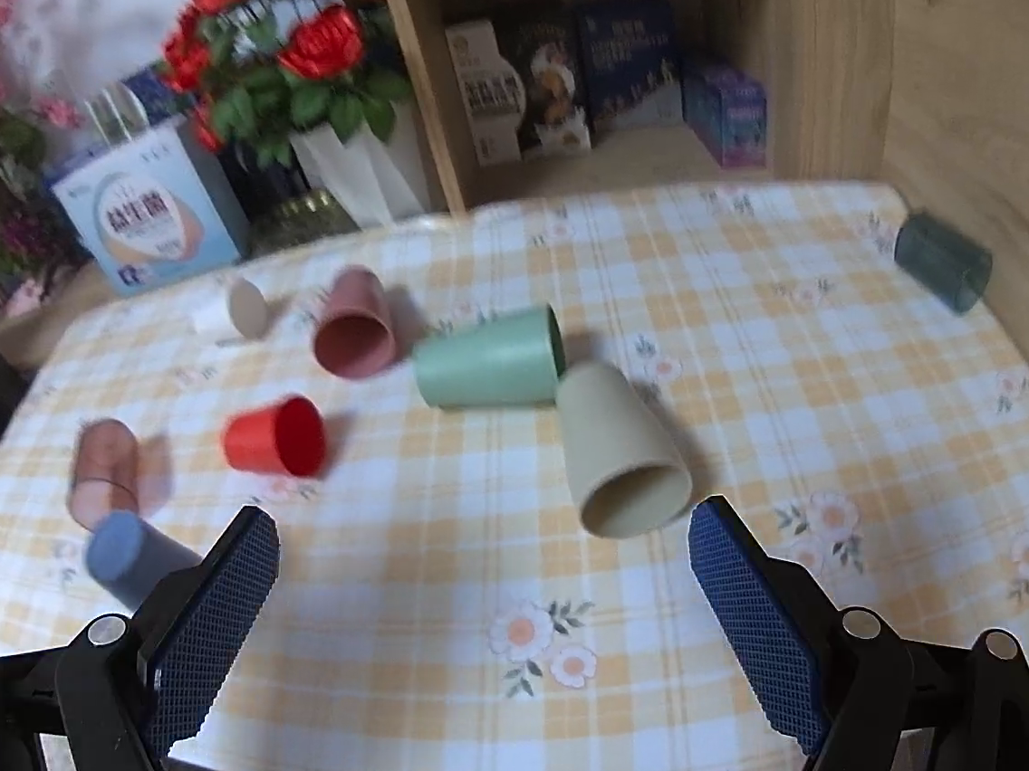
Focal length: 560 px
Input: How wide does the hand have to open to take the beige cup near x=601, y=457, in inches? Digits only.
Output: 2.5
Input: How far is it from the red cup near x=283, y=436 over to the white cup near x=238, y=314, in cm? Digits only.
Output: 20.6
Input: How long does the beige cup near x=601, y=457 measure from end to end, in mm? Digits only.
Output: 121
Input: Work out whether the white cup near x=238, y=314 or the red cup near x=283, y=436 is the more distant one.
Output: white cup
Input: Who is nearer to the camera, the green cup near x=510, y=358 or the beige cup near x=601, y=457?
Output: beige cup
